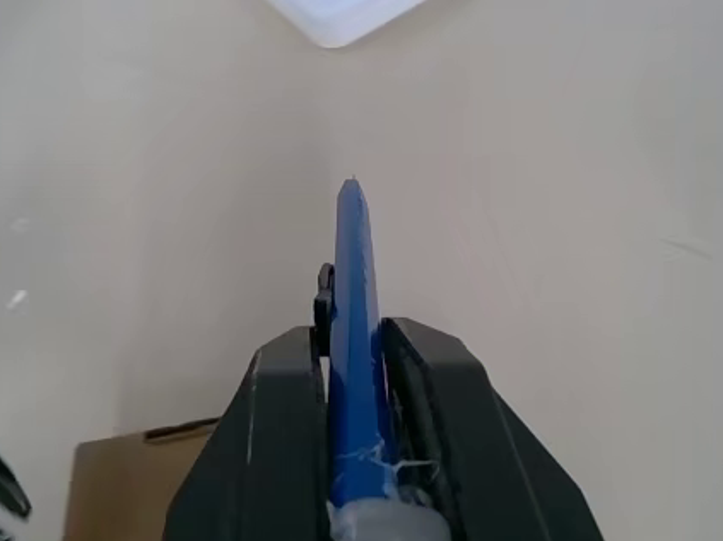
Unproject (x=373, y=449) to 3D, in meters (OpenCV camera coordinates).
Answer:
(0.001, 0.018, 0.067)

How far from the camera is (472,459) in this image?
0.212 feet

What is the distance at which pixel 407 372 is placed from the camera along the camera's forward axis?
0.077m

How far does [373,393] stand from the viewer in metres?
0.074

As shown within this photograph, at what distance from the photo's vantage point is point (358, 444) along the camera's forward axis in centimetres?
6.7

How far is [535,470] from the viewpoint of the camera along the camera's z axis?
0.065 m

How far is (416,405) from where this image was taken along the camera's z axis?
0.073 m

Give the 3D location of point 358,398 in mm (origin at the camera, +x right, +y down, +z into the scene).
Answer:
(0, 14, 73)

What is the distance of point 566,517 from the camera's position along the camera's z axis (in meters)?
0.061

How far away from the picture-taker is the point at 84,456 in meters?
0.229

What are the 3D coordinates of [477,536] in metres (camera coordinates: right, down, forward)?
(0.010, 0.023, 0.058)

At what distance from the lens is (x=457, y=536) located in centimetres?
5.9
